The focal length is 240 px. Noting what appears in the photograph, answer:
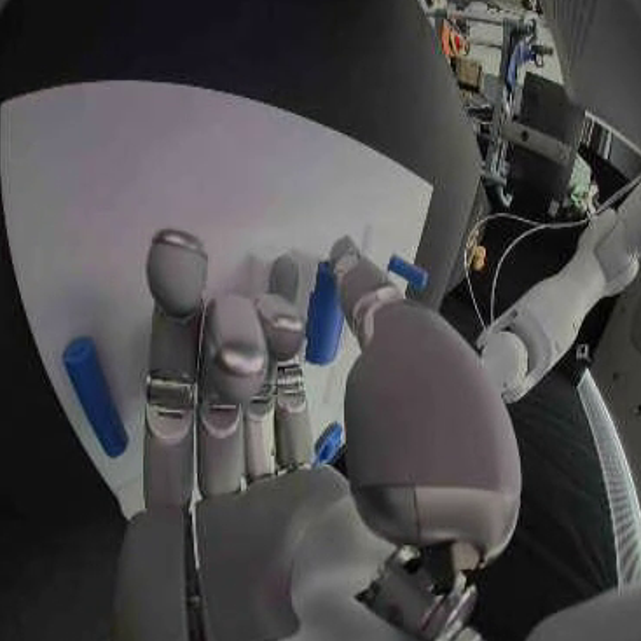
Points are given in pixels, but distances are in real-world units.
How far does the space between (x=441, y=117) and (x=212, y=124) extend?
0.968ft

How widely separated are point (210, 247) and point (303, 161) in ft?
0.224

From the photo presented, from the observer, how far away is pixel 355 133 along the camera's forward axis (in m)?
0.153

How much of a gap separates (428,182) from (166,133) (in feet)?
1.005

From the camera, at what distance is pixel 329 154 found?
14.2cm

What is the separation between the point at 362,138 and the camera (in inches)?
6.30

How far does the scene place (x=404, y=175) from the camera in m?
0.221

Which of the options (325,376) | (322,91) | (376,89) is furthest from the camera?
(325,376)

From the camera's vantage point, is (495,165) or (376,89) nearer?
(376,89)

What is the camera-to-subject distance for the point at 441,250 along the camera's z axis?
44.3 cm

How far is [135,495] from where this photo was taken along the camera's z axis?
0.116 m

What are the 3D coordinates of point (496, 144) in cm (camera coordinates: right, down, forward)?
(82.6, -66.8, 81.0)

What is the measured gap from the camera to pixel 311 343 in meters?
0.165

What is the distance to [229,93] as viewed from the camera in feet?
0.277

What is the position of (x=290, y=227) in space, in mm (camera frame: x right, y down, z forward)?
(-18, -47, 142)

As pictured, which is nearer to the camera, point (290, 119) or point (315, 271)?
point (290, 119)

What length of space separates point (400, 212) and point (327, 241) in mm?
119

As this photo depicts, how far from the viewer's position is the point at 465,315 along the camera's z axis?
2.240 m

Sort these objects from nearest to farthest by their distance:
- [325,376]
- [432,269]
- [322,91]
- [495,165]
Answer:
[322,91]
[325,376]
[432,269]
[495,165]

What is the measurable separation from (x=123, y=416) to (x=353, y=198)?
196 mm

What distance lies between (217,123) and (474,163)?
586mm

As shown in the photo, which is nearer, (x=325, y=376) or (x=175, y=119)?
(x=175, y=119)

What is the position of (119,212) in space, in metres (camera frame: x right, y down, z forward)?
(-0.080, -0.036, 0.070)
